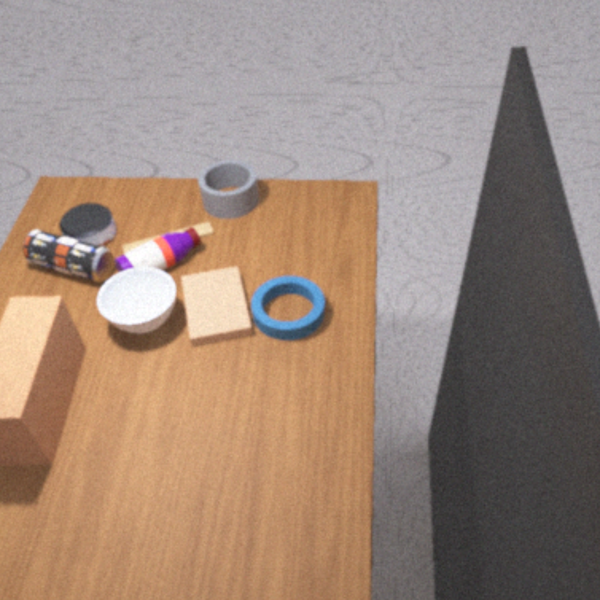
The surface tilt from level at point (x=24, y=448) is 90°.
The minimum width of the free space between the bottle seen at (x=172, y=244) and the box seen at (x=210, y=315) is 3.4 centimetres.
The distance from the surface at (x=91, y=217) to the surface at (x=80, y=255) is 10.8 centimetres.
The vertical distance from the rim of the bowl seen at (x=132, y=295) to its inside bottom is 5.1 centimetres.
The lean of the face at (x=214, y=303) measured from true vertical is 90°.
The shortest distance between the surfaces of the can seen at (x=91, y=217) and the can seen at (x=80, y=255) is 0.8 centimetres.
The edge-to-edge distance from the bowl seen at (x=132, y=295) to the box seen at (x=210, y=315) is 2.0 centimetres.
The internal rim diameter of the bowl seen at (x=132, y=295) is 10.0 centimetres.
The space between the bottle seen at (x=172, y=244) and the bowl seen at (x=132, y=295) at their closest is 1.6 centimetres.
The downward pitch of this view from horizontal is 46°.
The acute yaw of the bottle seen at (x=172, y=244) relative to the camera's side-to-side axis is 37°.
